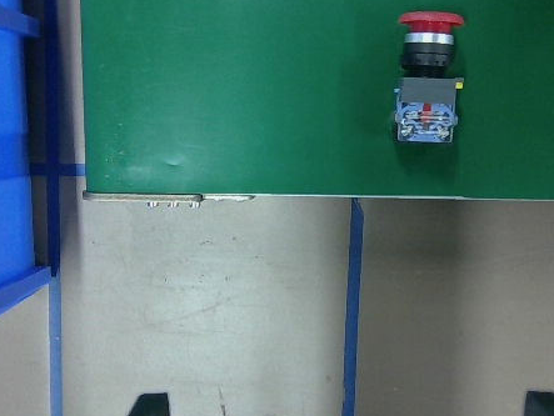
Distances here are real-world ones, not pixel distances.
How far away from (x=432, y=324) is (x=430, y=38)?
0.744 ft

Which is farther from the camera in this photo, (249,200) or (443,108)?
(249,200)

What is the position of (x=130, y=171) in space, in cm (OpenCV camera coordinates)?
(-9.7, -2.4, 39.0)

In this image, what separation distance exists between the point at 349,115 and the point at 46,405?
1.140 ft

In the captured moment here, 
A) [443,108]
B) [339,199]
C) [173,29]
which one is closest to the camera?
[443,108]

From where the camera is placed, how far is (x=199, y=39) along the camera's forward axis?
376 mm

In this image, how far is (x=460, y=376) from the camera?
46.4 centimetres

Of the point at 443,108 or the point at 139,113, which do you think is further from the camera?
the point at 139,113

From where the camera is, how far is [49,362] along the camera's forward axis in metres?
0.489

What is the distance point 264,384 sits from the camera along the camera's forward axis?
478 millimetres

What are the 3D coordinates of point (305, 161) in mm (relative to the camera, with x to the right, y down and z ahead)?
(19, -31, 381)

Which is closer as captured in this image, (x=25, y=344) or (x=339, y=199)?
(x=339, y=199)

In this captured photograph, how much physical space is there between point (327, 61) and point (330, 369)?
0.810 feet

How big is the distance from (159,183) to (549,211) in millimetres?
295

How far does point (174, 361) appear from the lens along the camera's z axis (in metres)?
0.481

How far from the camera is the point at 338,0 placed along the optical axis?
366mm

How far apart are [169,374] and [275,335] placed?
0.094 metres

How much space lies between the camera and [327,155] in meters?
0.379

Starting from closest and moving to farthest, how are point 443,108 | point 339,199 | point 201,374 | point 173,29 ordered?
point 443,108, point 173,29, point 339,199, point 201,374

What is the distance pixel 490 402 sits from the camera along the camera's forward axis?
0.466 metres

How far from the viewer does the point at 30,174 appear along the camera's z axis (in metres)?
0.466

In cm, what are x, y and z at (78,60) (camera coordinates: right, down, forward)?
(-15.2, -11.3, 45.0)

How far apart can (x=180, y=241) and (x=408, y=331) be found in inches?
7.70
